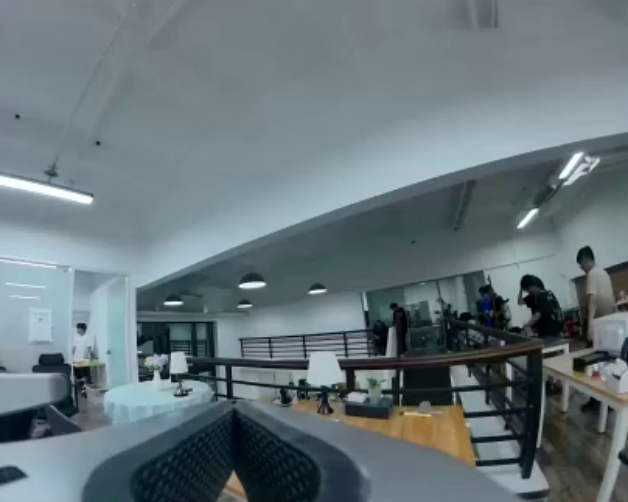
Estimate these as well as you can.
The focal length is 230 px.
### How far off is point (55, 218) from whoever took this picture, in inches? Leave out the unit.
84.7

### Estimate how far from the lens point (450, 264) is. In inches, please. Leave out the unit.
230.1

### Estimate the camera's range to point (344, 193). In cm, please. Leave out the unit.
199.4

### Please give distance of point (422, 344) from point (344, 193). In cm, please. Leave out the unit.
561.8

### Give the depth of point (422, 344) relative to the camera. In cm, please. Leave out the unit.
603.8

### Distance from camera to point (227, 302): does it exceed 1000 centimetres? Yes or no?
No.

